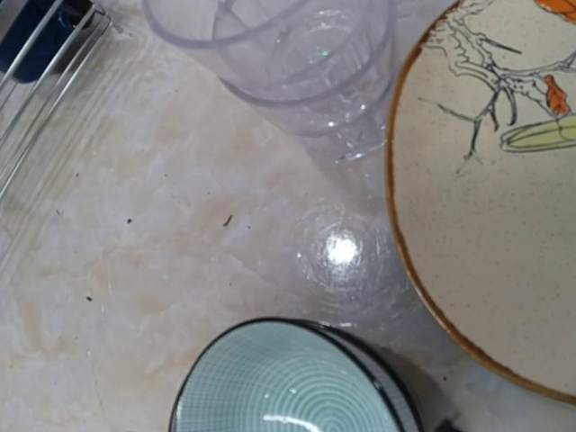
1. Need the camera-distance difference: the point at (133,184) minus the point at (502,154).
The point at (133,184) is 5.0 inches farther back.
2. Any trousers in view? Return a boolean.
false
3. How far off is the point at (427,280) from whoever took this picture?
6.6 inches or so.
